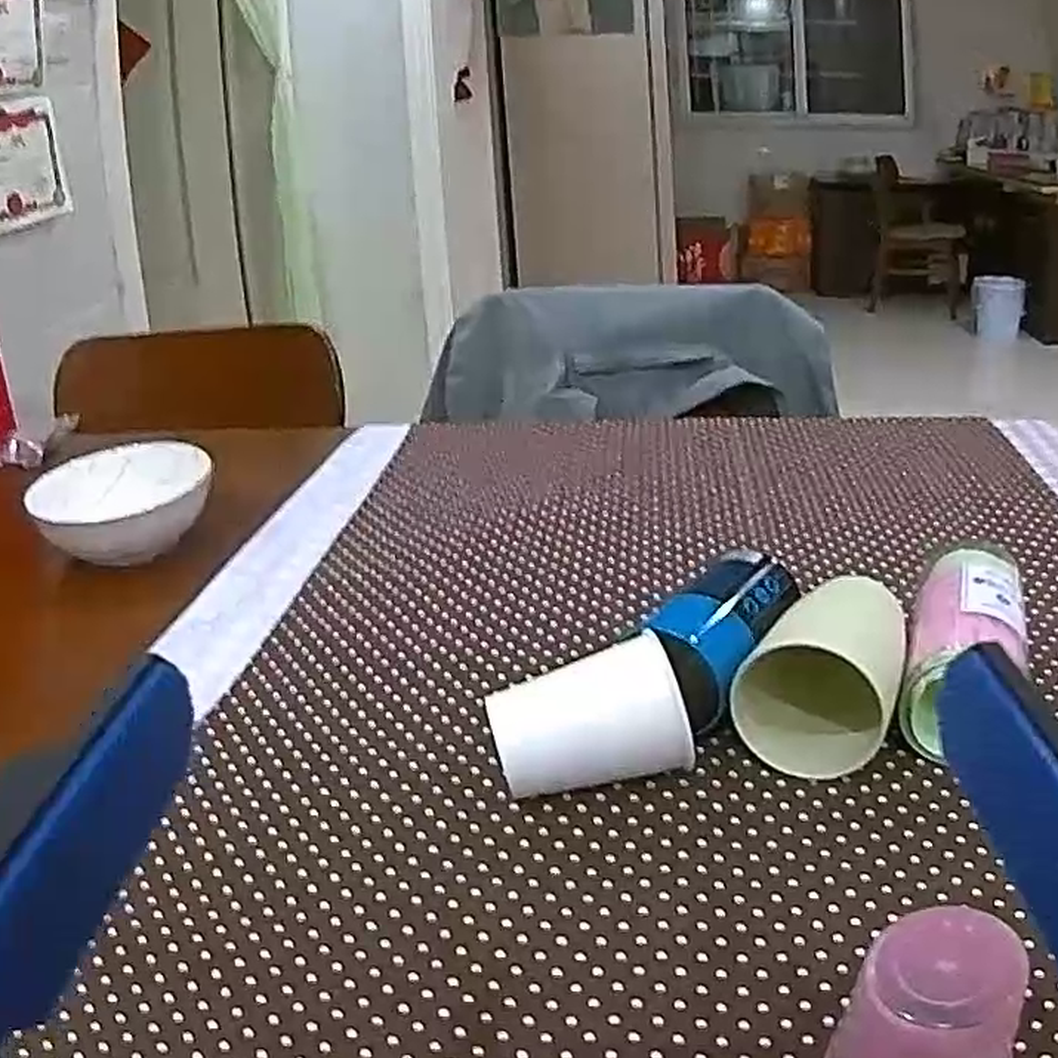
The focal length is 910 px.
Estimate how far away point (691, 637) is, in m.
0.437
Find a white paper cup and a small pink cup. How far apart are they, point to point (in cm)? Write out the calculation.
White paper cup: at (598, 721), depth ≈ 40.1 cm
Small pink cup: at (919, 1055), depth ≈ 21.2 cm
Difference across the image ≈ 10.9 cm
Depth difference = 40.1 - 21.2 = 18.9 cm
Distance = √(difference across the image² + depth difference²) = √(10.9² + 18.9²) = 21.8 cm
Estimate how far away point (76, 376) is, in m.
1.150
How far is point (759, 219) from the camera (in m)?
5.003
